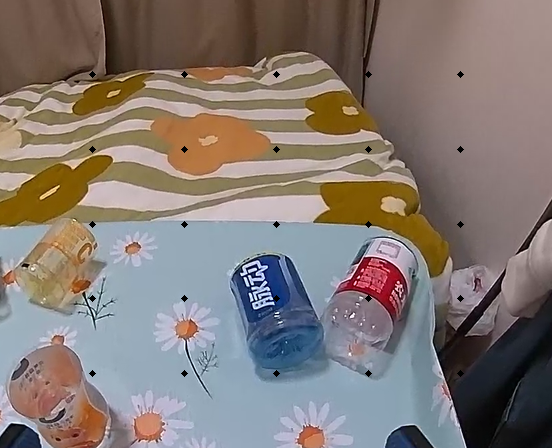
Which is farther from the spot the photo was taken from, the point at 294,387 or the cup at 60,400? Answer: the point at 294,387
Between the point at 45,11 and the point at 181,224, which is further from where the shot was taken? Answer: the point at 45,11
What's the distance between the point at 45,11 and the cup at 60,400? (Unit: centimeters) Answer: 154.1 centimetres
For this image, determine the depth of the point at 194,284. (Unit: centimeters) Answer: 41.9 centimetres
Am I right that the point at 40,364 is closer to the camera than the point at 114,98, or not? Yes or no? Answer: yes
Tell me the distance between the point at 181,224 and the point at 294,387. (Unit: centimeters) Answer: 24.8 centimetres
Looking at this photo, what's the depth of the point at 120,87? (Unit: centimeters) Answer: 128.5 centimetres
